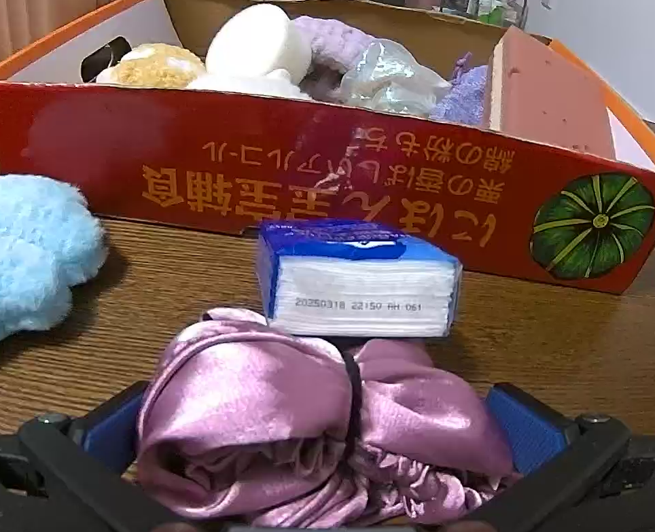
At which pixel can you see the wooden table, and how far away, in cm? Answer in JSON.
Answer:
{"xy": [634, 327], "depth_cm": 20.8}

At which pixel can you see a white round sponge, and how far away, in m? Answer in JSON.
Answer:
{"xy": [257, 41], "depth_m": 0.264}

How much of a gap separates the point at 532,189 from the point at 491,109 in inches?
2.86

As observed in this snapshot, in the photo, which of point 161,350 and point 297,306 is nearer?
point 297,306

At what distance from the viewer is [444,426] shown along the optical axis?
0.112m

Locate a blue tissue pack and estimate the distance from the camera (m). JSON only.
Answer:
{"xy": [359, 279], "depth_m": 0.135}

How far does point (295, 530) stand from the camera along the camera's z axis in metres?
0.061

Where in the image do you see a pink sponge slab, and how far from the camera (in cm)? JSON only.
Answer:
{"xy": [549, 96], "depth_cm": 23.6}

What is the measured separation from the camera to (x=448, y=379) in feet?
0.396

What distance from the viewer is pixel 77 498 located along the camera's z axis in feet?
0.219

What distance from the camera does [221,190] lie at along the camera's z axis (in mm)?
206

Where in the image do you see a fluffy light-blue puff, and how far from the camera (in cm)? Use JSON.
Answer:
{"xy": [2, 255], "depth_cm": 15.5}

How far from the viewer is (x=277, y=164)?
7.69 inches

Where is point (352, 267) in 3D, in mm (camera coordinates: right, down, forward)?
(7, 0, 135)

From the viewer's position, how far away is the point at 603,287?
0.719ft

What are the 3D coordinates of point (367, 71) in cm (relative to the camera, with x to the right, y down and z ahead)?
(2.3, -10.9, 27.0)

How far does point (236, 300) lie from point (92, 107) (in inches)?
3.88

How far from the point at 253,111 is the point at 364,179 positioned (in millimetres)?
50

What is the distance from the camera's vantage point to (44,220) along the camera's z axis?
0.174m

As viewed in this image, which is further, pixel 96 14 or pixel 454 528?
pixel 96 14

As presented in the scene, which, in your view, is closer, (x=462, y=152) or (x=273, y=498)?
(x=273, y=498)

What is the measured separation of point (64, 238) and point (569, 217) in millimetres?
202

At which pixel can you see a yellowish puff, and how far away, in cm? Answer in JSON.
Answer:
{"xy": [155, 65], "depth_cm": 22.8}
